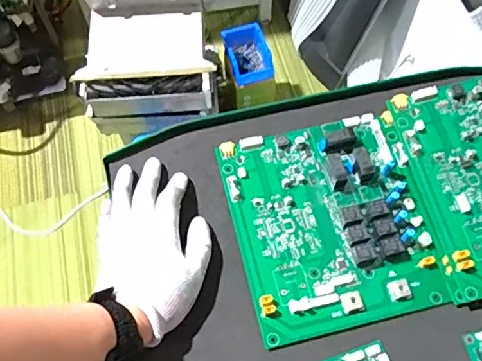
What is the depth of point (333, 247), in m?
0.46
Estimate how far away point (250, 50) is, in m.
1.31
